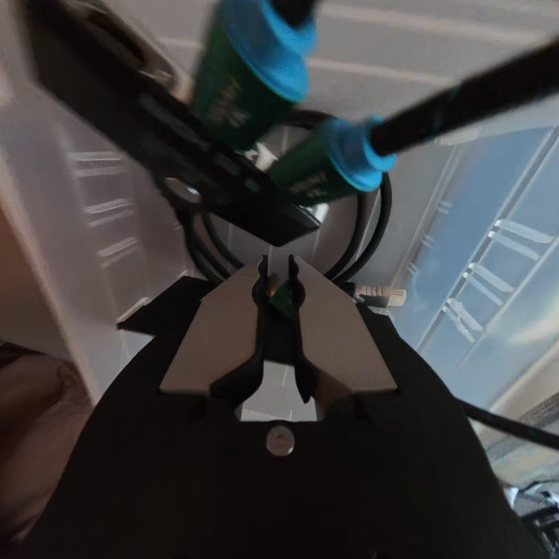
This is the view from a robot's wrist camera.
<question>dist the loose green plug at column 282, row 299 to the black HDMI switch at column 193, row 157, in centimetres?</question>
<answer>Best guess: 10.1 centimetres.</answer>
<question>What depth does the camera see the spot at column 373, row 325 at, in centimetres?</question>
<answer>It's about 8.4 centimetres away.</answer>
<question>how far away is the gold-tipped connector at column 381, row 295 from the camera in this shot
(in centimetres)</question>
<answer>About 17.7 centimetres.</answer>
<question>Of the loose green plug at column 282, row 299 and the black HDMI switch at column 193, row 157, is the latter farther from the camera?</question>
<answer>no</answer>
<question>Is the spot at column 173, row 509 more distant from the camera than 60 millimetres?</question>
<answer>no</answer>
